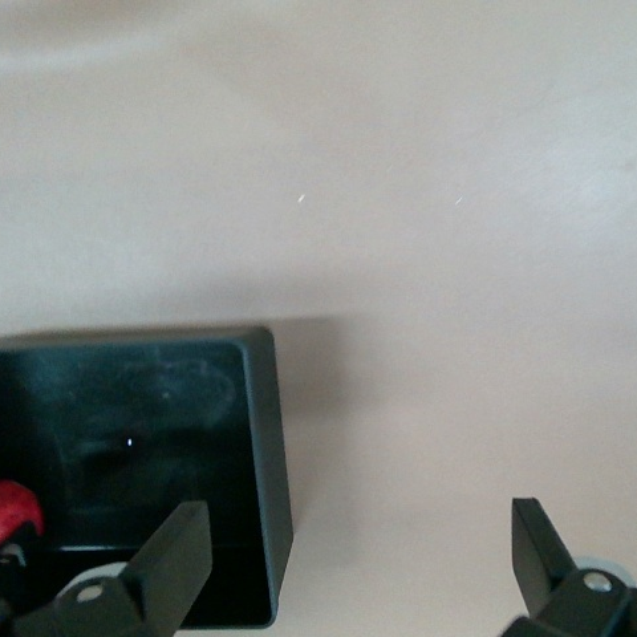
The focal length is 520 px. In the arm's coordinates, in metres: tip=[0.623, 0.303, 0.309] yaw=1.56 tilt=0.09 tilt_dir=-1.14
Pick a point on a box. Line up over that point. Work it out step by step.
Box: at (121, 427)
Where the gripper would land: (407, 333)
Error right in the image ≈ -0.277 m
Error up in the image ≈ -0.091 m
Image right, in the arm's axes = (cos(yaw), sin(yaw)) = (cos(1.56), sin(1.56)) = (0.011, 1.000)
Image up, in the arm's axes = (-sin(yaw), cos(yaw)) = (-1.000, 0.011)
Move = error right × image right + error up × image up = -0.277 × (0.011, 1.000) + (-0.091) × (-1.000, 0.011) = (0.088, -0.278) m
New position = tip + move = (0.623, 0.303) + (0.088, -0.278) = (0.711, 0.025) m
Distance to move = √(0.088² + (-0.278)²) = 0.292 m
Lined up to begin with (within 0.02 m)? 0.292 ≥ 0.02, so no
